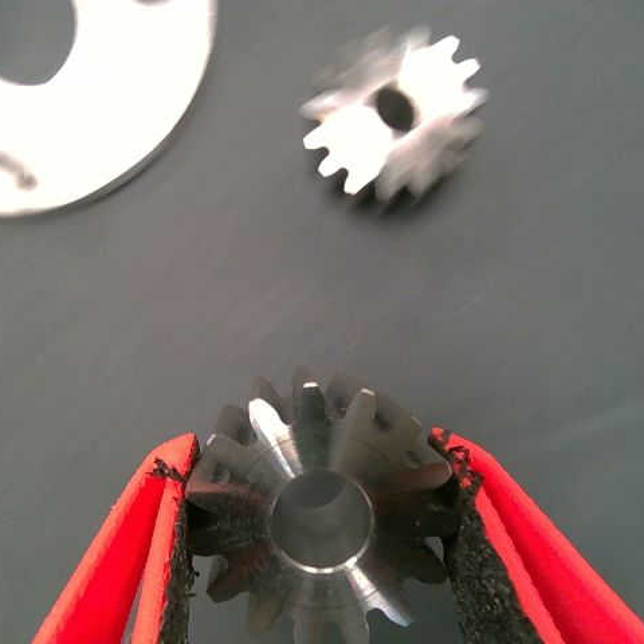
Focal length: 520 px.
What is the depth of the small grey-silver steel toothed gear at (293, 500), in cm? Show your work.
True span: about 4.3 cm
Edges: (201, 454), (445, 576)
Span in pixels = sqrt((445 - 201)^2 + (576 - 454)^2) = 273 px
Distance = focal length * true span / span in pixels = 520 * 4.3 / 273 = 8.2 cm
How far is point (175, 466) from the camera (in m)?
0.082
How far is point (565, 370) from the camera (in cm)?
17.2
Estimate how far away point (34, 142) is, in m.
0.187
